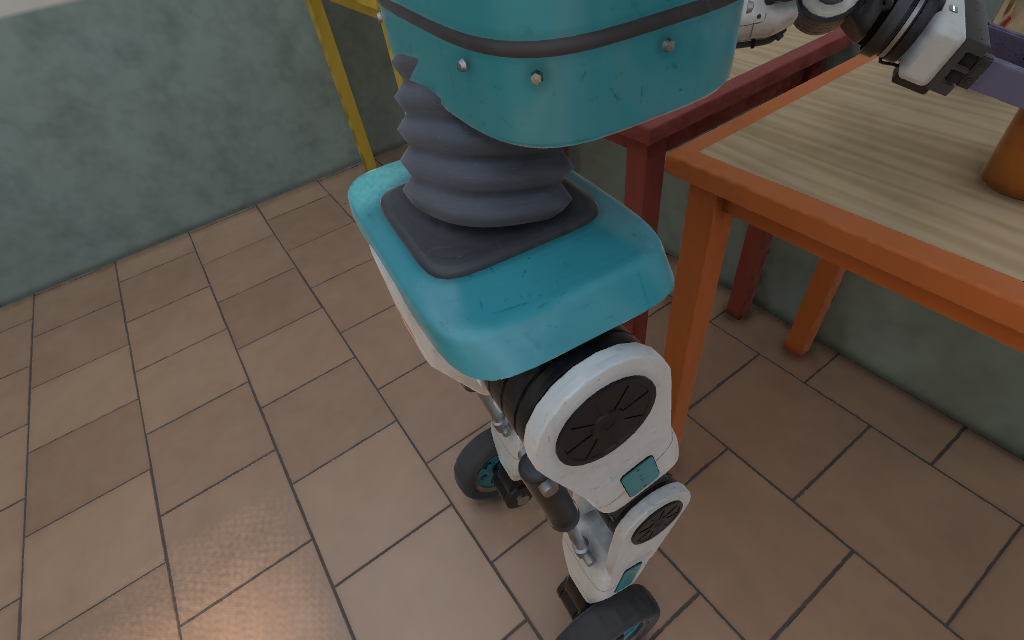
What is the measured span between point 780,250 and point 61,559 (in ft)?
6.426

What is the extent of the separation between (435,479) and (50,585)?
0.905m

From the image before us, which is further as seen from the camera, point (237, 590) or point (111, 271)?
point (111, 271)

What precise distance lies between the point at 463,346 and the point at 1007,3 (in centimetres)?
81.5

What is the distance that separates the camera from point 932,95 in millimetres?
688

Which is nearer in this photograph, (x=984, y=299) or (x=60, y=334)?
(x=984, y=299)

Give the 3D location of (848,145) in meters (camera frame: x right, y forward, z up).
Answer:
(0.420, 0.623, 0.218)

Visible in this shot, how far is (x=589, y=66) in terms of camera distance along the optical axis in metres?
0.267

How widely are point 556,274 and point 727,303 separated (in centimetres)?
131.1

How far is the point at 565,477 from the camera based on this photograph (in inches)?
17.01

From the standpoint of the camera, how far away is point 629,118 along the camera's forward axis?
29.9 cm

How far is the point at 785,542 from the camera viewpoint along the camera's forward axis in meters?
1.033

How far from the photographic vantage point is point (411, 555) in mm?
1102

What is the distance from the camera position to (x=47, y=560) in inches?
46.95

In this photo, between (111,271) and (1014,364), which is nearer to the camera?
(1014,364)

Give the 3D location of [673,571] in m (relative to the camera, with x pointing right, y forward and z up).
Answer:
(0.330, 1.018, -0.513)

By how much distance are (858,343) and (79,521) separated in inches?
80.05

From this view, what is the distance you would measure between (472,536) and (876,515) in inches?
33.88

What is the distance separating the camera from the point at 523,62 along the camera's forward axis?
0.873 feet

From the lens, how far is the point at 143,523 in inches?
48.50

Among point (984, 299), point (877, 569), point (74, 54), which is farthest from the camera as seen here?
point (74, 54)

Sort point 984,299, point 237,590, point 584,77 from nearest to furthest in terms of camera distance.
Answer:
point 584,77
point 984,299
point 237,590

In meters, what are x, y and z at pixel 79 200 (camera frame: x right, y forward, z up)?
(-1.669, 1.926, 0.461)
